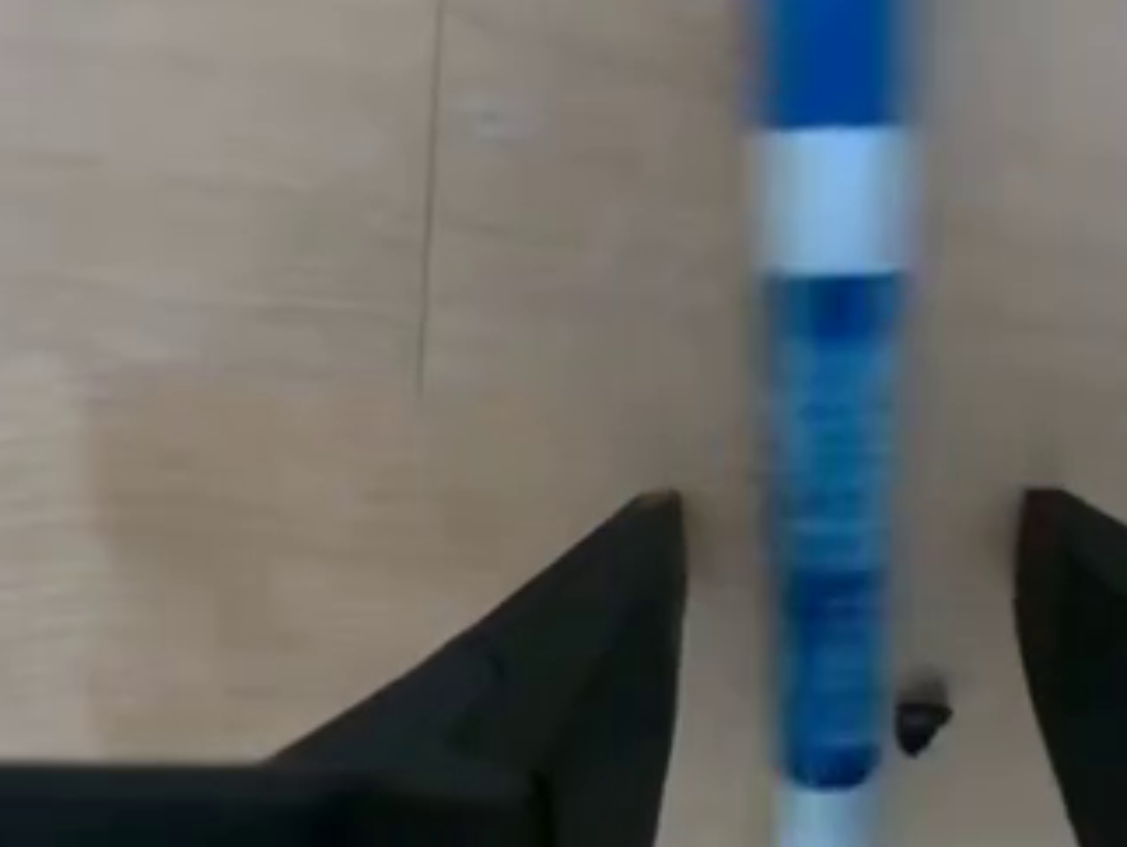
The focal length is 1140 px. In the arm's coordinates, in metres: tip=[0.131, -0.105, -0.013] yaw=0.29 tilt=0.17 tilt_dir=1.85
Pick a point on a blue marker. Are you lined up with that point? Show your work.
Blue marker: at (827, 369)
Where the gripper would land: (841, 532)
Error right in the picture ≈ -0.003 m
Error up in the picture ≈ 0.018 m
Picture right, in the arm's axes = (cos(yaw), sin(yaw)) = (cos(0.29), sin(0.29)) = (0.958, 0.286)
Picture up, in the arm's axes = (-sin(yaw), cos(yaw)) = (-0.286, 0.958)
Move = error right × picture right + error up × picture up = -0.003 × (0.958, 0.286) + 0.018 × (-0.286, 0.958) = (-0.008, 0.016) m
New position = tip + move = (0.131, -0.105) + (-0.008, 0.016) = (0.123, -0.089) m
Length of the move = √((-0.008)² + 0.016²) = 0.018 m
Lined up (within 0.02 m)? 0.018 < 0.02, so yes
